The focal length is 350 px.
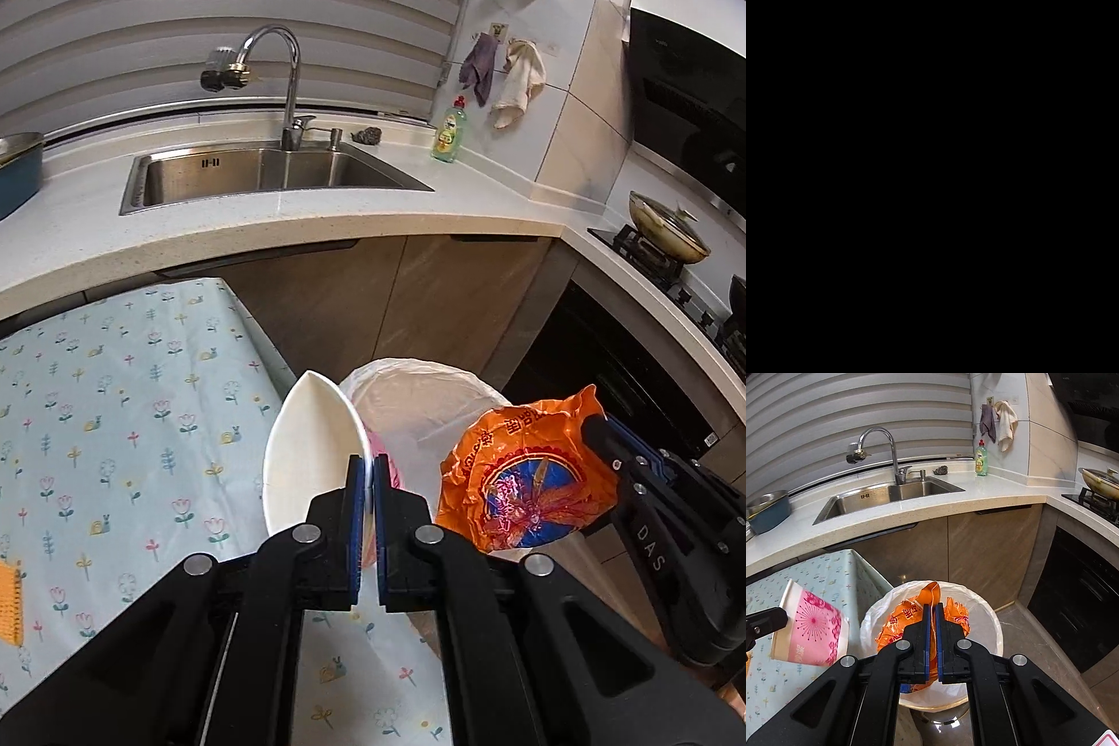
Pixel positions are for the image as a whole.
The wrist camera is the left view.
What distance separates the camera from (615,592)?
2.702ft

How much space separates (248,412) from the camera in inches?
11.46

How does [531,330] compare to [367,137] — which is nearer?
[367,137]

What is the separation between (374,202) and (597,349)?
69.7 cm

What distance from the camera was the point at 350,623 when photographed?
0.629 ft

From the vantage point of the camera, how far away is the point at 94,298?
348mm

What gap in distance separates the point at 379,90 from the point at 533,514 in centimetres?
119.3

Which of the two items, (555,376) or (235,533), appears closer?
(235,533)

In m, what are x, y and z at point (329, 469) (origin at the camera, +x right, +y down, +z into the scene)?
(-0.020, 0.045, 0.161)

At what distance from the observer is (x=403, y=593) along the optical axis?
66 mm

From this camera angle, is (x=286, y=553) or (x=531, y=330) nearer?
(x=286, y=553)

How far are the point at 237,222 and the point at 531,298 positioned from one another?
84.8cm

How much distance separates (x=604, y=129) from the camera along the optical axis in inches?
29.69

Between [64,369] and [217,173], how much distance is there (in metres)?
0.66

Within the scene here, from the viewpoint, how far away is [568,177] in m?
0.85

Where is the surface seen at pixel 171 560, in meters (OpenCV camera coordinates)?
(-0.140, 0.130, 0.192)

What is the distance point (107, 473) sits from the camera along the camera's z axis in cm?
21.8
